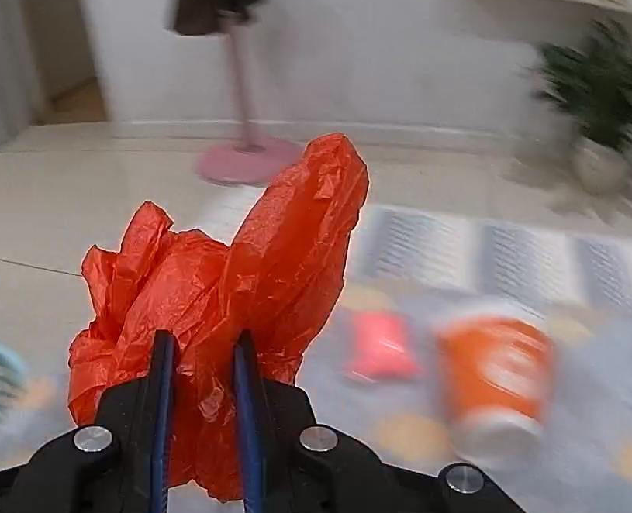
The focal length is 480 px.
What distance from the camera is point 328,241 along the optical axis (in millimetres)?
129

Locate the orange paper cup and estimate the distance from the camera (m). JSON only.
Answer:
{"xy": [497, 373], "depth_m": 0.298}

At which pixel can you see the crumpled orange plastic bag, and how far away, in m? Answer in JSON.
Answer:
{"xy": [218, 294], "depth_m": 0.125}

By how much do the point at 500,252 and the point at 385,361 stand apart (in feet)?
0.716

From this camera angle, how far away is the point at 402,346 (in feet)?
1.182

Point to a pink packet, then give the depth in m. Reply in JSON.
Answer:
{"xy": [379, 345], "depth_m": 0.361}

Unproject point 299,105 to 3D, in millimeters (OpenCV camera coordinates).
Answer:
(-47, -551, 1704)

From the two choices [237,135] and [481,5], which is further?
[237,135]

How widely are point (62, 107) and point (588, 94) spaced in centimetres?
270.2

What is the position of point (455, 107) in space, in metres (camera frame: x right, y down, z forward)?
(0.507, -0.505, 1.575)

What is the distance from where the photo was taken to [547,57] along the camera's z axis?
1251mm

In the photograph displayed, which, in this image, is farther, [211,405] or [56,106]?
[56,106]

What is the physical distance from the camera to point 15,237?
129.7cm

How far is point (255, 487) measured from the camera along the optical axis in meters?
0.074

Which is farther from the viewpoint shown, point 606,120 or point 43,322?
point 606,120

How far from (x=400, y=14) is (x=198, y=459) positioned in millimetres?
1596

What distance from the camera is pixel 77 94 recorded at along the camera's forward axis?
2.696m

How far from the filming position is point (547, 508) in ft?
0.851

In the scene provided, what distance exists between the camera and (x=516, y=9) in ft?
4.335

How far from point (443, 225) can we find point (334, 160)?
42.1cm
